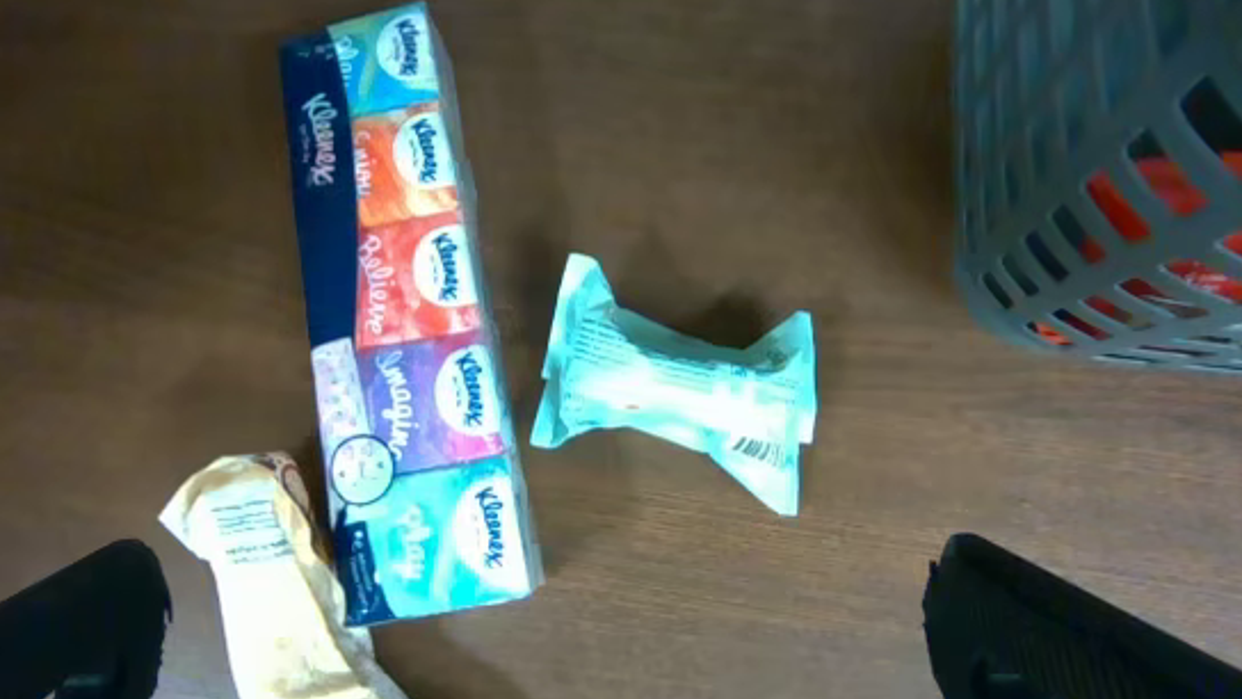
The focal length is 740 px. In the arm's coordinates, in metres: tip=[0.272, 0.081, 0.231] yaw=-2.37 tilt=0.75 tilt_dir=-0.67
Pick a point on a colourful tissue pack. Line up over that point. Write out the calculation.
Colourful tissue pack: pixel (437, 553)
Spot straight below the gripper: (625, 553)
Error right in the picture ≈ -0.069 m
Error up in the picture ≈ 0.000 m
Picture right, in the arm's axes = (cos(yaw), sin(yaw)) = (cos(-2.37), sin(-2.37)) = (-0.717, -0.697)
Picture up, in the arm's axes = (-sin(yaw), cos(yaw)) = (0.697, -0.717)
Move = error right * picture right + error up * picture up = -0.069 * (-0.717, -0.697) + 0.000 * (0.697, -0.717) = (0.049, 0.048) m
Goal = tip + move = (0.272, 0.081) + (0.049, 0.048) = (0.321, 0.129) m
Length of the move = sqrt(0.049^2 + 0.048^2) = 0.069 m
Lined up to begin with (within 0.02 m)? 0.069 >= 0.02, so no
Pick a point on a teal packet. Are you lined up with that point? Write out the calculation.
Teal packet: pixel (720, 398)
Spot straight below the gripper: (625, 553)
Error right in the picture ≈ 0.039 m
Error up in the picture ≈ 0.059 m
Picture right, in the arm's axes = (cos(yaw), sin(yaw)) = (cos(-2.37), sin(-2.37)) = (-0.717, -0.697)
Picture up, in the arm's axes = (-sin(yaw), cos(yaw)) = (0.697, -0.717)
Move = error right * picture right + error up * picture up = 0.039 * (-0.717, -0.697) + 0.059 * (0.697, -0.717) = (0.013, -0.069) m
Goal = tip + move = (0.272, 0.081) + (0.013, -0.069) = (0.285, 0.012) m
Length of the move = sqrt(0.013^2 + (-0.069)^2) = 0.070 m
Lined up (within 0.02 m)? 0.070 >= 0.02, so no
